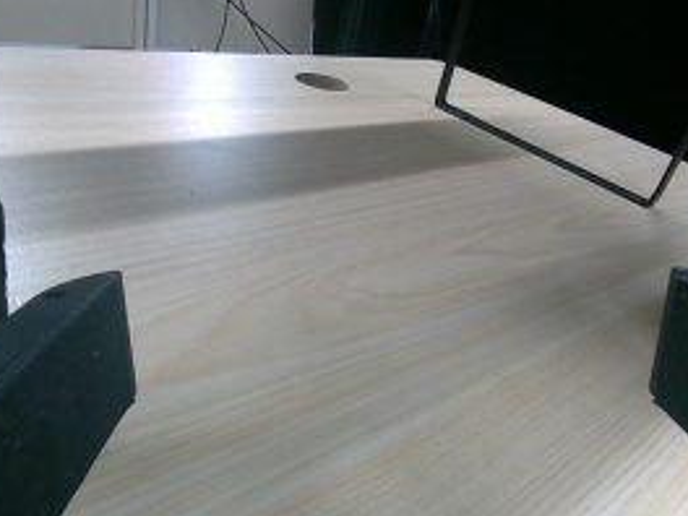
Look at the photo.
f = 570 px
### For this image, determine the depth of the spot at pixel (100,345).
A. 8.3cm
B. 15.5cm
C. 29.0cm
A

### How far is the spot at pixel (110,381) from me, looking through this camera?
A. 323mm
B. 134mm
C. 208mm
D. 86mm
D

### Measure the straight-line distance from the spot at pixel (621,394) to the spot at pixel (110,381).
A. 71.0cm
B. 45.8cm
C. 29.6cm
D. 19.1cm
D

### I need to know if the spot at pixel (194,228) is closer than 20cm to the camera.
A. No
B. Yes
A

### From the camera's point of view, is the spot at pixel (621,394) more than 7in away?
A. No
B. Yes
B

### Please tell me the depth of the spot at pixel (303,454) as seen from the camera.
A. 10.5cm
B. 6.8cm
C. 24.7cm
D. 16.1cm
D

